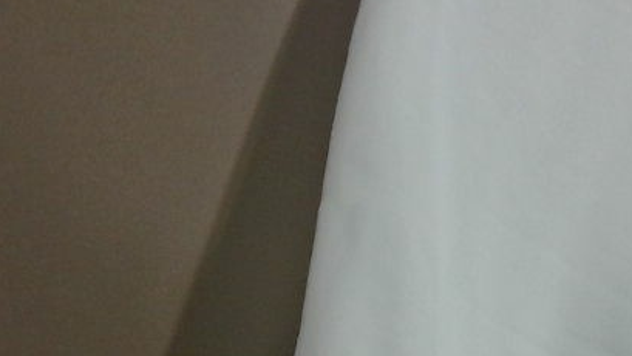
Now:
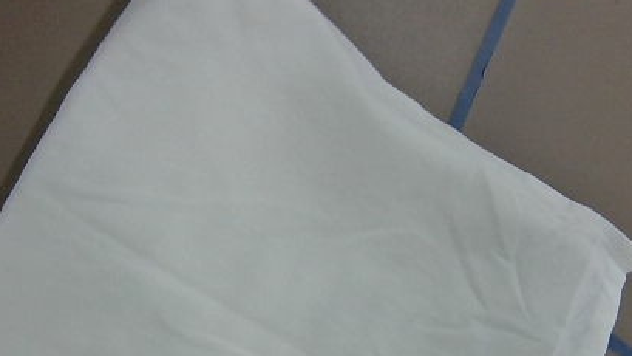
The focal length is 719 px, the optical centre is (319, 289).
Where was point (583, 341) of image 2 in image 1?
out of view
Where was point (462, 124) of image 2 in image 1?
out of view
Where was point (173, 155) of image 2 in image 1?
out of view
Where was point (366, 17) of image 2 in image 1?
out of view
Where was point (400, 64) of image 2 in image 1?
out of view
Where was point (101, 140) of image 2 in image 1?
out of view
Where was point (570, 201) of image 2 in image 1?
out of view
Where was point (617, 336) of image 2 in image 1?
out of view
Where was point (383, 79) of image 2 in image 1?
out of view
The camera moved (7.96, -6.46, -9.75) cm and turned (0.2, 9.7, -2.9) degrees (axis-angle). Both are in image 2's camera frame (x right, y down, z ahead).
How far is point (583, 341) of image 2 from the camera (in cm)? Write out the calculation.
Match in image 1: out of view, so can't triangulate
Depth ~ 43.4 cm
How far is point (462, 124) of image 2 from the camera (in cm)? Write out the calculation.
Match in image 1: out of view, so can't triangulate
Depth ~ 38.7 cm
